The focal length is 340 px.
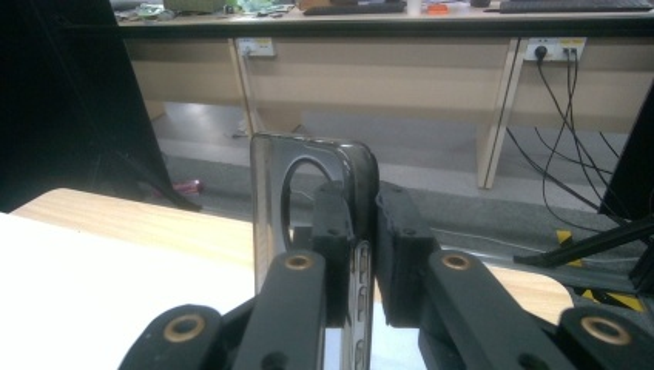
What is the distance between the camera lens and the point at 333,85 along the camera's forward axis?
154.5cm

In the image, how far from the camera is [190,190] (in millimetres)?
1652

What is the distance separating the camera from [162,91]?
1821 millimetres

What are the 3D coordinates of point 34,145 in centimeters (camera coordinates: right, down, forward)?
(-107.9, -14.6, 122.8)

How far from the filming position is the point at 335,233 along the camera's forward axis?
7.9cm

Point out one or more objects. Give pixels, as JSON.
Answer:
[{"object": "case", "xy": [309, 191]}]

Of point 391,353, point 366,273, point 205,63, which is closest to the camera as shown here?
point 366,273

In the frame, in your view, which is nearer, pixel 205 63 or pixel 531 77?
pixel 531 77

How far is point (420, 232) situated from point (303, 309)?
34 millimetres

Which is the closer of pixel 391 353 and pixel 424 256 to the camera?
pixel 424 256

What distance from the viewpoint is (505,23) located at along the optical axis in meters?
0.987

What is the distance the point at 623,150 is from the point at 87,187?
1.972 metres

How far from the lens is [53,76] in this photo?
1.257m

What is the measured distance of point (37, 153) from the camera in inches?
48.90

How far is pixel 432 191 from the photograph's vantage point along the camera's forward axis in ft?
5.217

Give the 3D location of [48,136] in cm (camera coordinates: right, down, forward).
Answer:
(-106.7, -18.7, 127.4)

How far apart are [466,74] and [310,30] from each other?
2.204 feet

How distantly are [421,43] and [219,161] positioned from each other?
1239 mm
